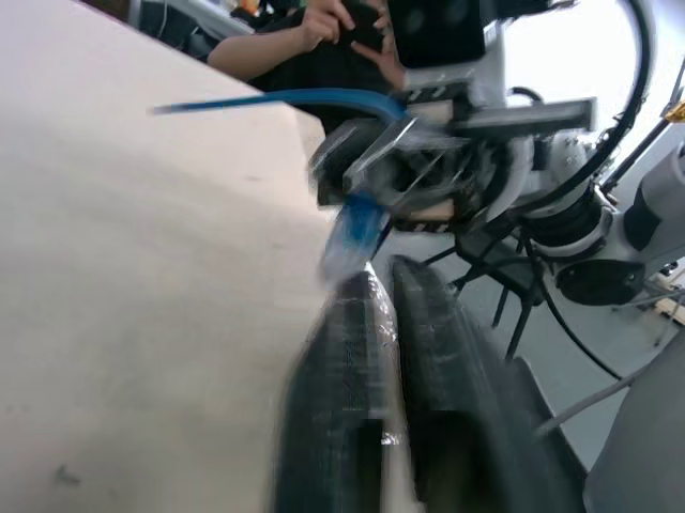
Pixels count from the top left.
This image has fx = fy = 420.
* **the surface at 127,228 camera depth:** 25.0 centimeters.
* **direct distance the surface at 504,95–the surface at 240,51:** 91.1 centimeters.
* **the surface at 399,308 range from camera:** 7.7 centimeters.
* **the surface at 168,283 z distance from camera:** 23.1 centimeters.
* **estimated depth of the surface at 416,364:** 6.5 centimeters.
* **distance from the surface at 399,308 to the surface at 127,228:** 22.3 centimeters.
